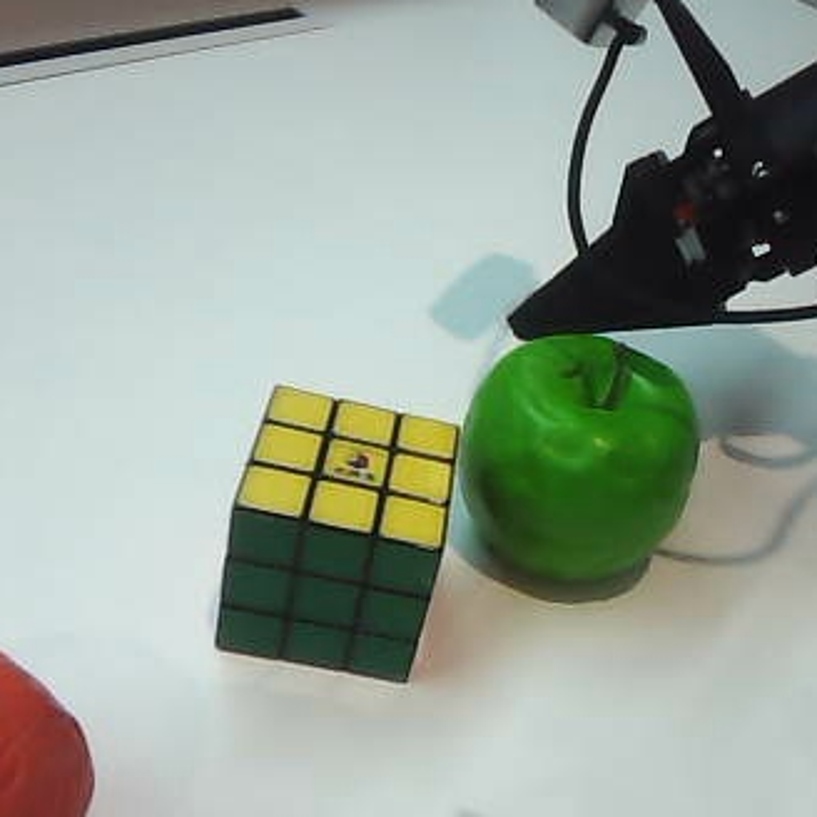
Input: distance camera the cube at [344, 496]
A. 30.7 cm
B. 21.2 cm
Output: A. 30.7 cm
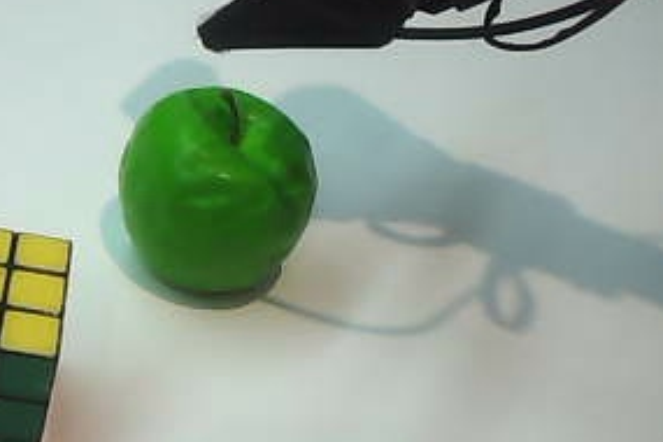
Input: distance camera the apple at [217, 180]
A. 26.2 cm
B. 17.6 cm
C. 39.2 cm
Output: C. 39.2 cm
